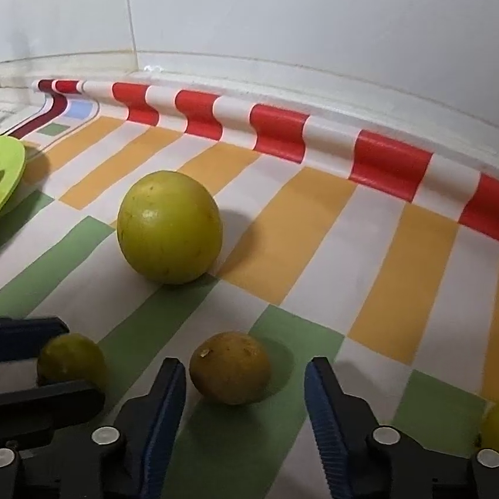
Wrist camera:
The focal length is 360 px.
Q1. Tell me the width of the large green fruit at column 169, row 229 in the real world. Reply in plain English.
A1. The physical width of the large green fruit at column 169, row 229 comes out to 4.7 cm.

Q2. Identify whichever of the large green fruit at column 169, row 229 and the brown speckled fruit at column 231, row 370 lies farther from the camera. Reply in plain English.
A2. In this photo, of the large green fruit at column 169, row 229 and the brown speckled fruit at column 231, row 370, the more distant one is the large green fruit.

